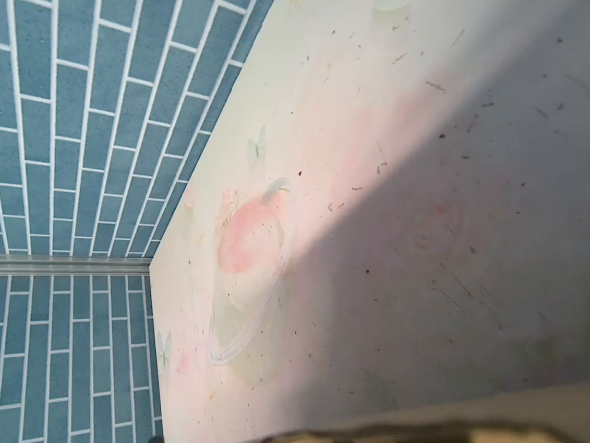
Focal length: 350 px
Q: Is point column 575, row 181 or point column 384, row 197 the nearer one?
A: point column 575, row 181
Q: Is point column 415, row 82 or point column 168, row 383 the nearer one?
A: point column 415, row 82
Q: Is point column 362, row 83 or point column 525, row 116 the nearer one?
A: point column 525, row 116
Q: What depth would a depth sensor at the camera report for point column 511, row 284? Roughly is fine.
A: 19 cm
